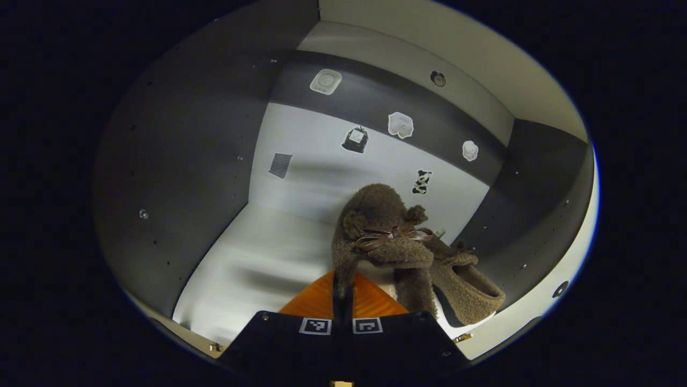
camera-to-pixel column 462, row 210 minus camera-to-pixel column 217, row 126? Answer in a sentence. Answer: Along the optical axis, pixel column 462, row 210 is offset behind pixel column 217, row 126 by 21.2cm.
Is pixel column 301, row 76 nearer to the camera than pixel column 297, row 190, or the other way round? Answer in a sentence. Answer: From the camera's viewpoint, the closer of pixel column 297, row 190 and pixel column 301, row 76 is pixel column 301, row 76.
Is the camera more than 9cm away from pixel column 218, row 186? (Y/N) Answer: Y
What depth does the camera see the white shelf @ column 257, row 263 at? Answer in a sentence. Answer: The camera sees the white shelf @ column 257, row 263 at a depth of 17.2cm.
